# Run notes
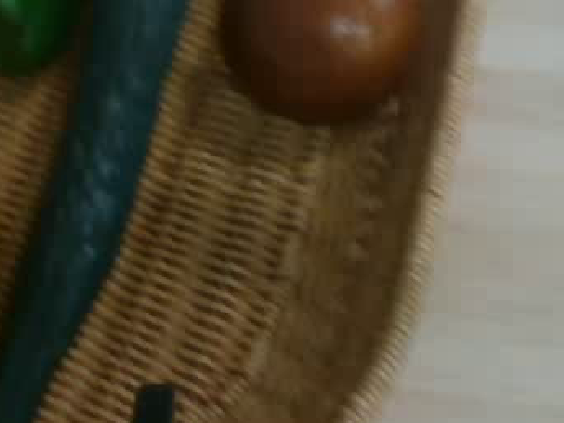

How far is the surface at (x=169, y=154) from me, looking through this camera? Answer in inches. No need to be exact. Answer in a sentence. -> The distance from the camera to the surface at (x=169, y=154) is 16 in.
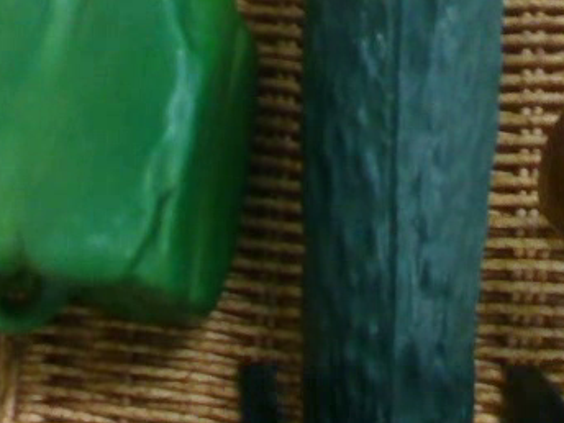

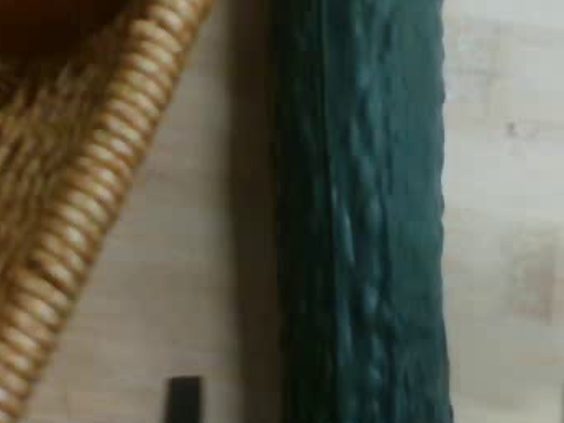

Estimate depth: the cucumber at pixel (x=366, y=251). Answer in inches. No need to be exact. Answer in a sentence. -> The cucumber at pixel (x=366, y=251) has a depth from the camera of 8 in.
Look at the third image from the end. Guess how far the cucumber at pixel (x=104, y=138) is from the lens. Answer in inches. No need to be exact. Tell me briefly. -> The depth of the cucumber at pixel (x=104, y=138) is 15 in.
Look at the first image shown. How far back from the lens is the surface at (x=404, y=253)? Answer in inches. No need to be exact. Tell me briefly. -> The depth of the surface at (x=404, y=253) is 13 in.
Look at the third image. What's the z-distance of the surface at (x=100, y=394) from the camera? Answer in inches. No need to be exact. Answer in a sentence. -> The surface at (x=100, y=394) has a depth from the camera of 9 in.
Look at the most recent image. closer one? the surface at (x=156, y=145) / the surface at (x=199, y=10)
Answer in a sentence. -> Of the surface at (x=156, y=145) and the surface at (x=199, y=10), the camera is closer to the surface at (x=199, y=10).
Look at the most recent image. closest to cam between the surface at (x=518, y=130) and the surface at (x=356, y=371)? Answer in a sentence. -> The nearer to the camera, of the surface at (x=518, y=130) and the surface at (x=356, y=371), is the surface at (x=356, y=371).
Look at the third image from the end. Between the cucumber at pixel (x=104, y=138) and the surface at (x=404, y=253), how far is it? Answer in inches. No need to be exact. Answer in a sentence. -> The distance separating the surface at (x=404, y=253) and the cucumber at pixel (x=104, y=138) is roughly 5 in.
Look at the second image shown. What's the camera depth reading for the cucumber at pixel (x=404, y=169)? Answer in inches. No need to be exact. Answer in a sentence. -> The camera is separated from the cucumber at pixel (x=404, y=169) by 7 in.
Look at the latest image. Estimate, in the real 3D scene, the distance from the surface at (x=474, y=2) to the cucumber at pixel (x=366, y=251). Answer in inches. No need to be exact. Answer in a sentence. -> As the crow flies, the surface at (x=474, y=2) to the cucumber at pixel (x=366, y=251) is 3 in.
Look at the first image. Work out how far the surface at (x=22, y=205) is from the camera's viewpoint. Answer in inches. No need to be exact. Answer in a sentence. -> Relative to the camera, the surface at (x=22, y=205) sits at a depth of 16 in.
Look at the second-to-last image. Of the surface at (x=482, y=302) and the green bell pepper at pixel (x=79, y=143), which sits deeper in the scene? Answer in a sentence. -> Comparing the green bell pepper at pixel (x=79, y=143) and the surface at (x=482, y=302), the more distant object is the surface at (x=482, y=302).
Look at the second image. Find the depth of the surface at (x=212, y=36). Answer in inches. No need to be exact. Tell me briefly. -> The scene depth at the surface at (x=212, y=36) is 8 in.
